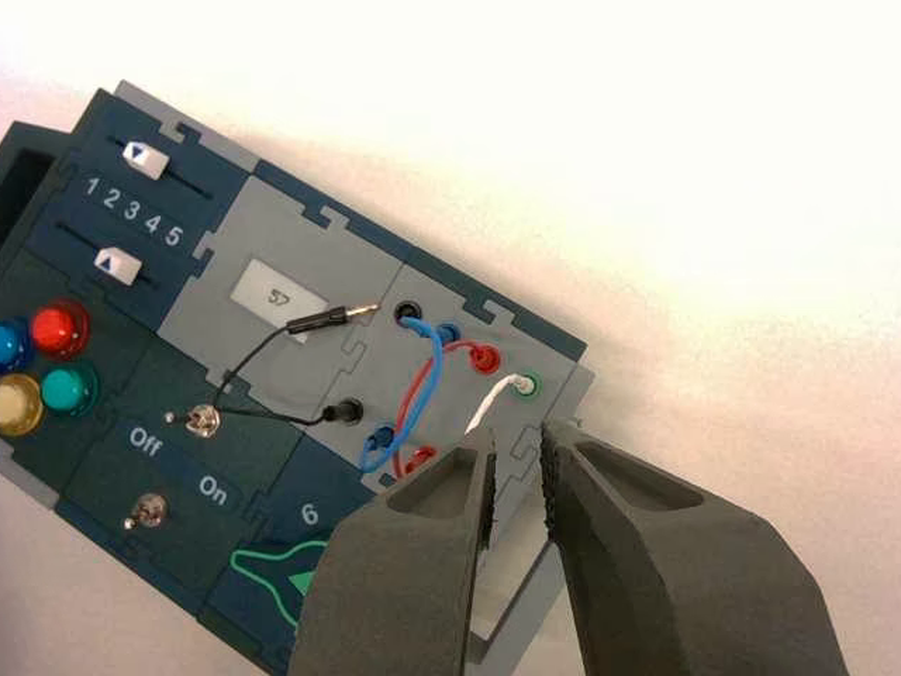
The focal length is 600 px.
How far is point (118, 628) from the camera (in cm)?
39.5
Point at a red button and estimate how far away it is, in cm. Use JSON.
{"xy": [62, 317], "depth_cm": 31.3}
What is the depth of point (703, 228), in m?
0.365
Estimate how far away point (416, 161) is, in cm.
39.4
